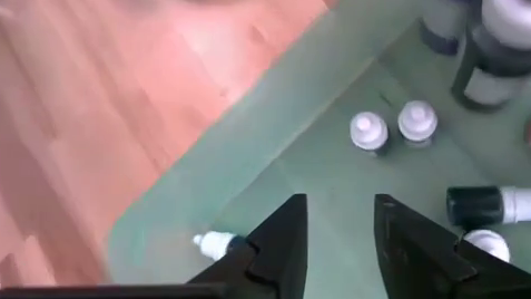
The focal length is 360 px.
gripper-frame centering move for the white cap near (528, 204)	right: 9.1 centimetres; down: 2.9 centimetres
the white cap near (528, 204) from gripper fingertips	10.8 centimetres
